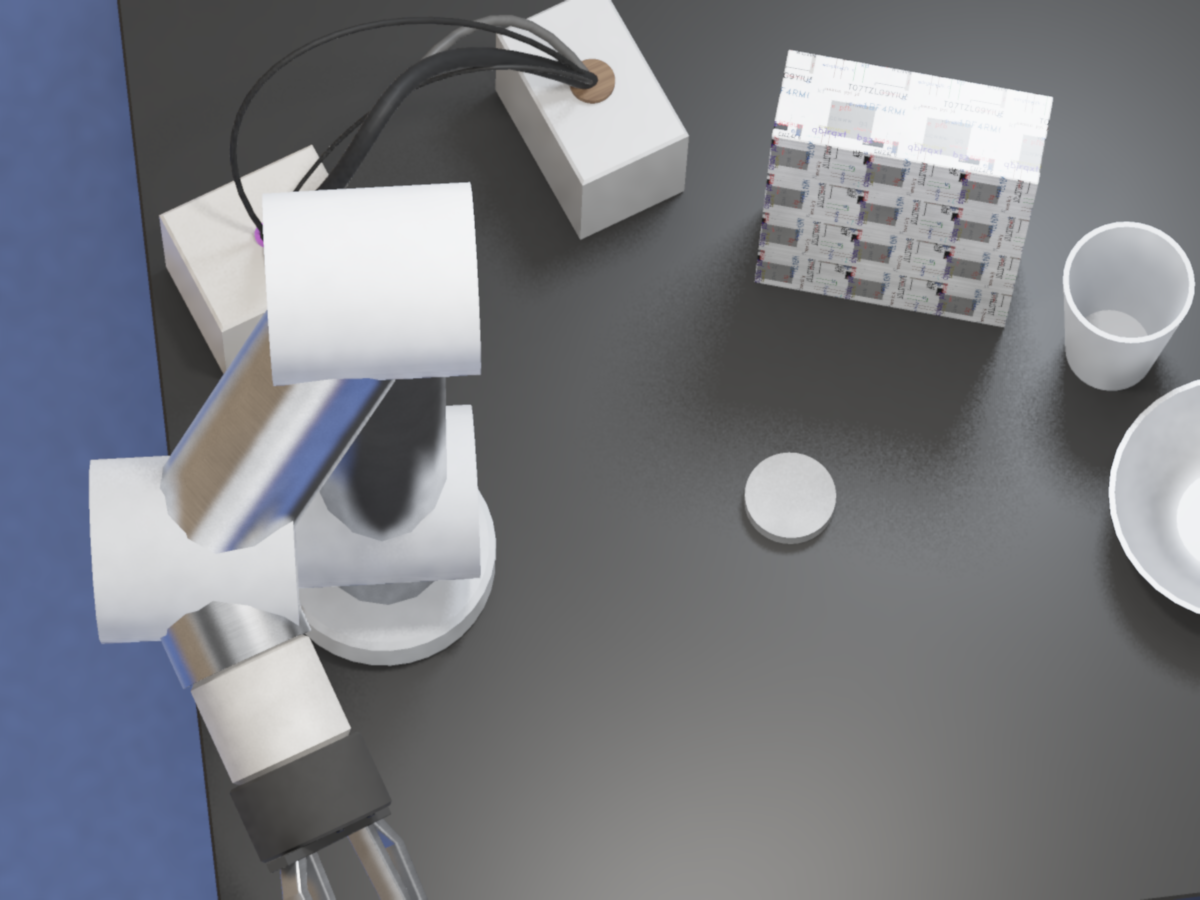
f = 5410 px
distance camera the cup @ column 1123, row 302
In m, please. 3.39m
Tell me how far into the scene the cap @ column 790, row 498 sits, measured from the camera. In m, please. 3.34m
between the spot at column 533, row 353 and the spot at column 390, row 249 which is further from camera the spot at column 533, row 353
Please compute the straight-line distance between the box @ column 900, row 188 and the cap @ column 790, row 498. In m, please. 0.22m
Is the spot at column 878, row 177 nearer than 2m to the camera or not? no
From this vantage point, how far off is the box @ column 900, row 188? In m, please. 3.23m
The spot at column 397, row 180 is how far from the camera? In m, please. 3.43m
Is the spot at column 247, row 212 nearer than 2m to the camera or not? no
